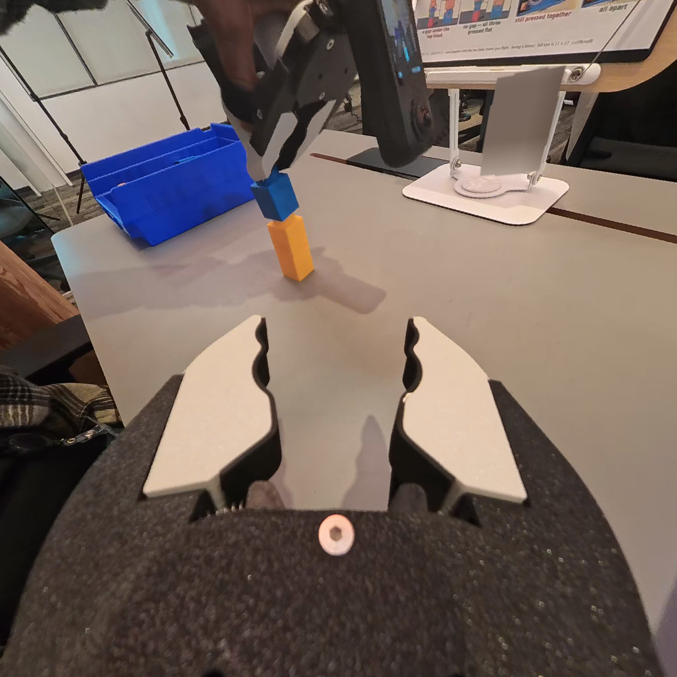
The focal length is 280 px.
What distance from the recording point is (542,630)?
4.0 centimetres

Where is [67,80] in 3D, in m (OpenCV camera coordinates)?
(-3.116, -2.966, 3.270)

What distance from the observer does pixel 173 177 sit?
460mm

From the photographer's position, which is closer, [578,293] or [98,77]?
[578,293]

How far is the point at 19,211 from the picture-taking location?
1735 mm

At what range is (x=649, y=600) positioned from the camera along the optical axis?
154 millimetres

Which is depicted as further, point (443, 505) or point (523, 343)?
point (523, 343)

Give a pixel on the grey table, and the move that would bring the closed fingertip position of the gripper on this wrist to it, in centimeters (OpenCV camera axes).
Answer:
(475, 311), offset (14.9, -2.0, 16.4)

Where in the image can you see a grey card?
[523,123]

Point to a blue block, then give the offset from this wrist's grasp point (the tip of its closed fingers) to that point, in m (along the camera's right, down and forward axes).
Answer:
[276, 197], offset (-0.065, -0.139, 0.156)

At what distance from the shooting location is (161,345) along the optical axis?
1.101 feet

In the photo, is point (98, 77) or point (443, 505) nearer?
point (443, 505)

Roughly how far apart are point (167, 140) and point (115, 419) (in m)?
0.574

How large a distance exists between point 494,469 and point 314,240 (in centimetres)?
43.0

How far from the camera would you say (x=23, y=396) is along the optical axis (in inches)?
11.13

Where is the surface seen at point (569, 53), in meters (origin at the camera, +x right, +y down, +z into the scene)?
(0.248, -0.306, 0.305)

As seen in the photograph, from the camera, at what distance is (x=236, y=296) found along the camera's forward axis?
0.379 metres

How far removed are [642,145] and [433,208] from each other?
0.911 metres

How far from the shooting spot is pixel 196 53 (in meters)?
3.857

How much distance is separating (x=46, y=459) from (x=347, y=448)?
28.5cm

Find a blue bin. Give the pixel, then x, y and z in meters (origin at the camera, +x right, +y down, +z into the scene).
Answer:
(171, 187), at (-0.275, -0.248, 0.468)
